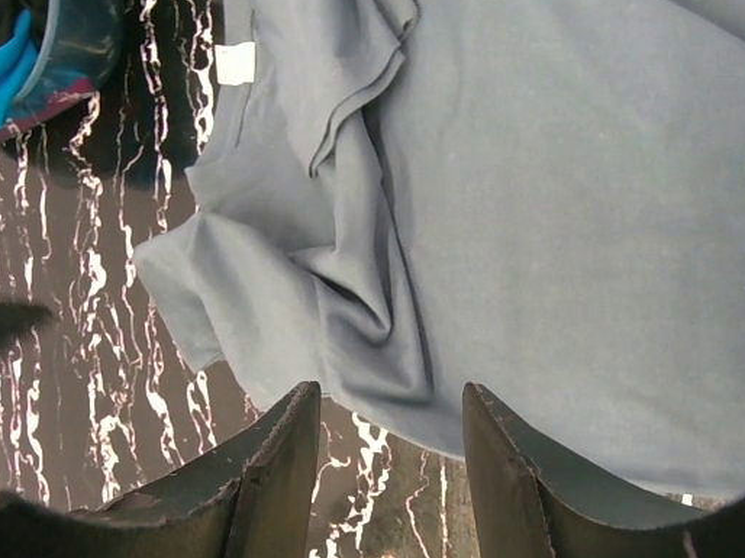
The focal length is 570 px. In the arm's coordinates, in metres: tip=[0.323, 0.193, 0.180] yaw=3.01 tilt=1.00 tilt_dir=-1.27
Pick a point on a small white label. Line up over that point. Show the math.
Small white label: pixel (234, 57)
Spot straight below the gripper: (574, 360)
Offset right in the picture ≈ -0.237 m
Offset up in the picture ≈ 0.213 m
Picture right, in the arm's axes = (cos(yaw), sin(yaw)) = (cos(3.01), sin(3.01)) = (-0.991, 0.131)
Picture up, in the arm's axes = (-sin(yaw), cos(yaw)) = (-0.131, -0.991)
Move = offset right × picture right + offset up × picture up = -0.237 × (-0.991, 0.131) + 0.213 × (-0.131, -0.991) = (0.207, -0.242) m
New position = tip + move = (0.323, 0.193) + (0.207, -0.242) = (0.530, -0.049) m
Length of the move = √(0.207² + (-0.242)²) = 0.318 m
Lined up to begin with (within 0.02 m)? 0.318 ≥ 0.02, so no
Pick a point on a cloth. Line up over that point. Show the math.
Cloth: pixel (581, 209)
Spot straight below the gripper: (574, 360)
Offset right in the picture ≈ 0.005 m
Offset up in the picture ≈ 0.075 m
Picture right, in the arm's axes = (cos(yaw), sin(yaw)) = (cos(3.01), sin(3.01)) = (-0.991, 0.131)
Picture up, in the arm's axes = (-sin(yaw), cos(yaw)) = (-0.131, -0.991)
Move = offset right × picture right + offset up × picture up = 0.005 × (-0.991, 0.131) + 0.075 × (-0.131, -0.991) = (-0.015, -0.074) m
New position = tip + move = (0.323, 0.193) + (-0.015, -0.074) = (0.308, 0.119) m
Length of the move = √((-0.015)² + (-0.074)²) = 0.076 m
Lined up to begin with (within 0.02 m)? 0.076 ≥ 0.02, so no
